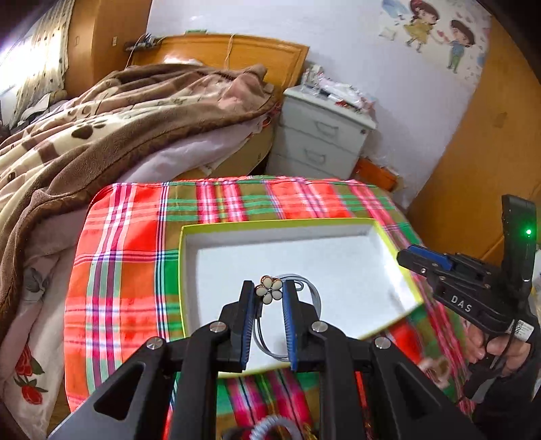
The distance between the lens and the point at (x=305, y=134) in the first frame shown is 804 mm.
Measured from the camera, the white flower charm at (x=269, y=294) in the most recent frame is 117 mm away.
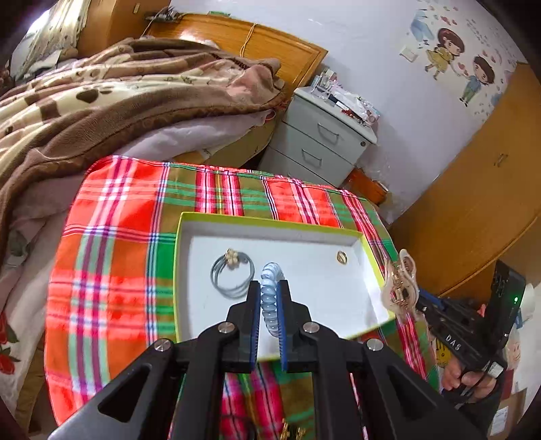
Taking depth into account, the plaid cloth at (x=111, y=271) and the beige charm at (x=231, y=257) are 131 mm apart.
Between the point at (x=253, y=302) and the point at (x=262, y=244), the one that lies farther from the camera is the point at (x=262, y=244).
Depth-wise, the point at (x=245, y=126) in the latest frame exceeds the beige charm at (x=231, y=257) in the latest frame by 380 mm.
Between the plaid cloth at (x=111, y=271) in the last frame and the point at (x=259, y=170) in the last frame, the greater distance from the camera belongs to the point at (x=259, y=170) in the last frame.
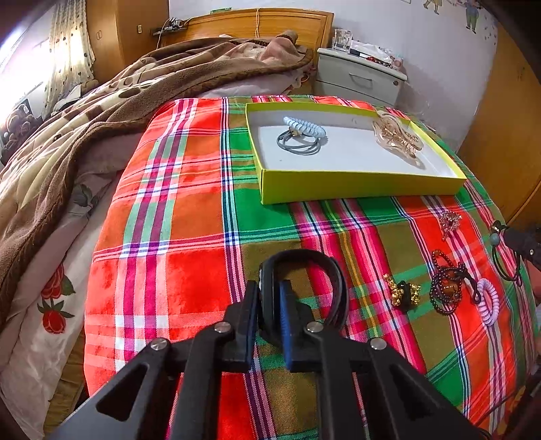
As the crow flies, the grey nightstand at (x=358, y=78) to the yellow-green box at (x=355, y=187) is 842 mm.
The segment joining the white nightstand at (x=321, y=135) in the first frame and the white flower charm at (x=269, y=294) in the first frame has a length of 834 mm.
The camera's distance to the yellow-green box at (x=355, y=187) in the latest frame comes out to 160 mm.
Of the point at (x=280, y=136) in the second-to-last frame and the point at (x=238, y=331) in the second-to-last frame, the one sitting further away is the point at (x=280, y=136) in the second-to-last frame.
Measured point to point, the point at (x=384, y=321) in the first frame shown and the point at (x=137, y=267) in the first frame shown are 298 mm apart.
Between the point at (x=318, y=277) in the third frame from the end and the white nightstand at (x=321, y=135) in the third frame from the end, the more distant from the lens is the white nightstand at (x=321, y=135) in the third frame from the end.
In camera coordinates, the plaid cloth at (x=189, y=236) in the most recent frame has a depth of 143 mm.
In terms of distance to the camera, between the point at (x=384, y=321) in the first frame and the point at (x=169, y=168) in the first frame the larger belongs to the point at (x=169, y=168) in the first frame.
